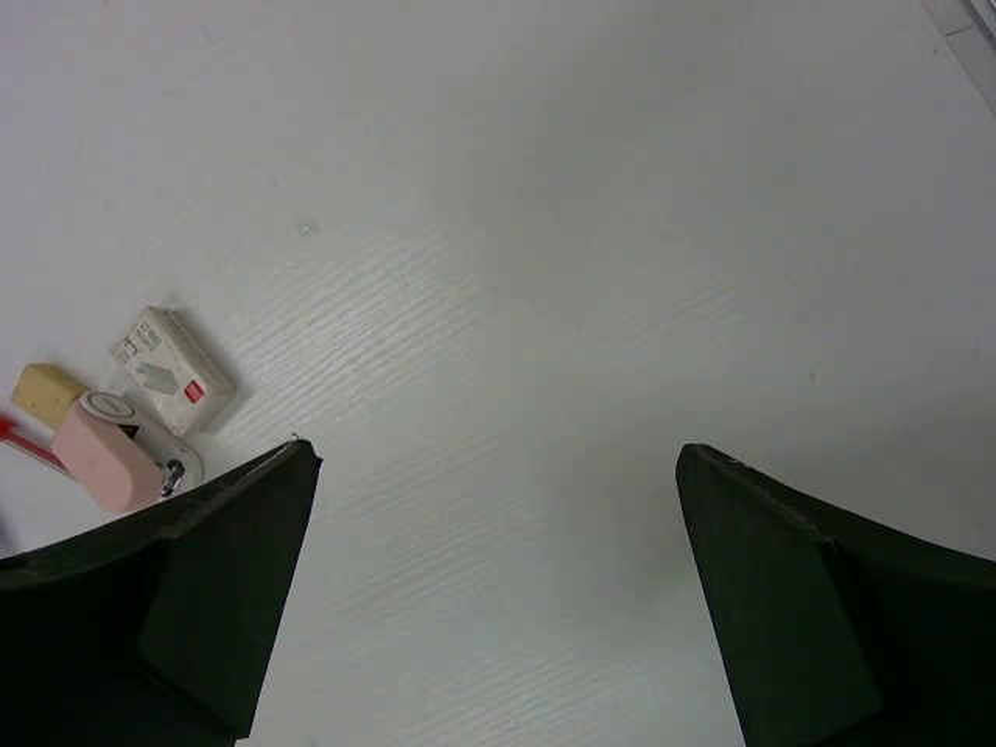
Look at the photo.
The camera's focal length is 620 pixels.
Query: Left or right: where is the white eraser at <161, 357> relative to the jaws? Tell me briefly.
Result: My answer: left.
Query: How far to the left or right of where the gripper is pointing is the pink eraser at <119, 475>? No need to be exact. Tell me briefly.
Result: From here, 156 millimetres left.
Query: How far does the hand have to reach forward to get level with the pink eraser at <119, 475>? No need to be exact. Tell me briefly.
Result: 50 millimetres along the approach axis.
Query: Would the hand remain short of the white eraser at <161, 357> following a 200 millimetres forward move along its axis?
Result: No.
